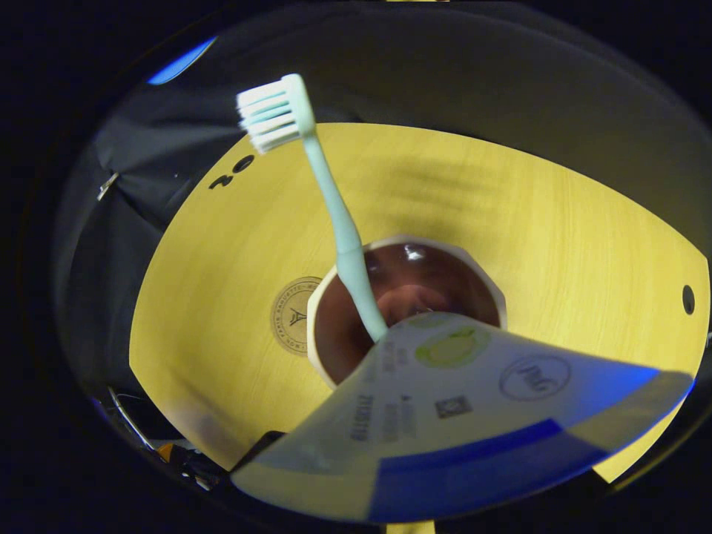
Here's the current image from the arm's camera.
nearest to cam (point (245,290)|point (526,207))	point (526,207)
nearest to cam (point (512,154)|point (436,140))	point (512,154)
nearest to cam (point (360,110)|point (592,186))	point (592,186)
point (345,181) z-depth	0.30 m
